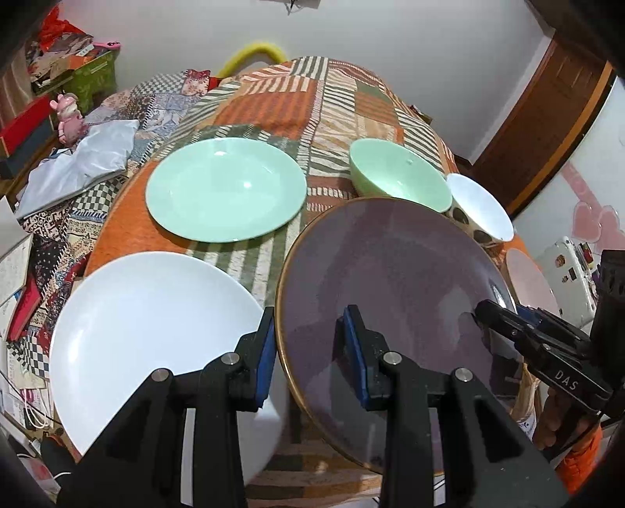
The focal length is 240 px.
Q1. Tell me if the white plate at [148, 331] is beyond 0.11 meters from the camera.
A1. Yep

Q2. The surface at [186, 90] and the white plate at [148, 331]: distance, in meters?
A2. Roughly 0.920 meters.

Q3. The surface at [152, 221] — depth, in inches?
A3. Somewhere near 8.0 inches.

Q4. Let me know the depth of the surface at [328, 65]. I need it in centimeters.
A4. About 55.7 centimeters from the camera.

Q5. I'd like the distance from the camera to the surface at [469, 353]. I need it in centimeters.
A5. Its depth is about 13.1 centimeters.

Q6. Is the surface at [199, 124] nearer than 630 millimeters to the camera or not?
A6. Yep

